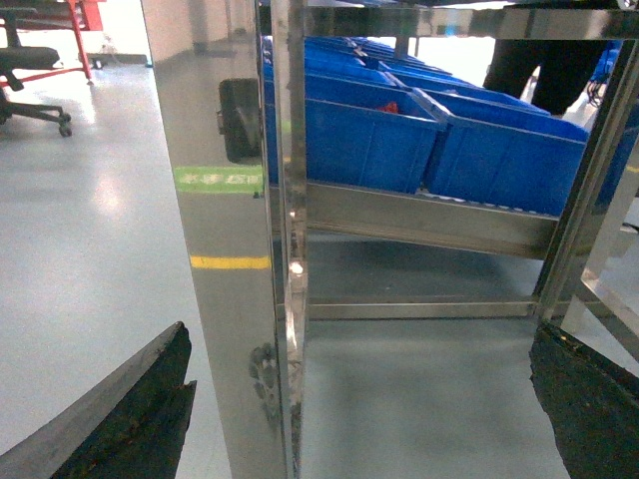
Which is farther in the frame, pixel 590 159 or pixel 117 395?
pixel 590 159

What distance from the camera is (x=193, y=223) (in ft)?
0.544

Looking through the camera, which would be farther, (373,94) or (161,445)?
(373,94)

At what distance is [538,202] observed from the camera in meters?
0.910

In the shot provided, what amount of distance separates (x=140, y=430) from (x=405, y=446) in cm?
69.7

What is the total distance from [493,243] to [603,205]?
22.0 cm

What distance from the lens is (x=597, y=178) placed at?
73.4cm

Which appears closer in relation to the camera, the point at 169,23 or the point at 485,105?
the point at 169,23

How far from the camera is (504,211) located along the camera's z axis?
85.0 centimetres

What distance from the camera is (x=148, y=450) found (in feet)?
0.256

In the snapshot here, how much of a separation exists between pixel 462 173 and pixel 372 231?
0.751 ft

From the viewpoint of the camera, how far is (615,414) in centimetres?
7.4

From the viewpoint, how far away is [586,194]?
0.762 m

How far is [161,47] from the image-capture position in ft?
0.451

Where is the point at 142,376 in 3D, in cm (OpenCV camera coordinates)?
(-3.5, 2.5, 7.7)

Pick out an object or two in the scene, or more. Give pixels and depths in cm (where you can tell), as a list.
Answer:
- steel post [231, 300]: 18.4 cm
- office chair [28, 58]

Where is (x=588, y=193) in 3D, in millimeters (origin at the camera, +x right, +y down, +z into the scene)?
(496, -104, 756)

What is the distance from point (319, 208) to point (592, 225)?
52.3 centimetres
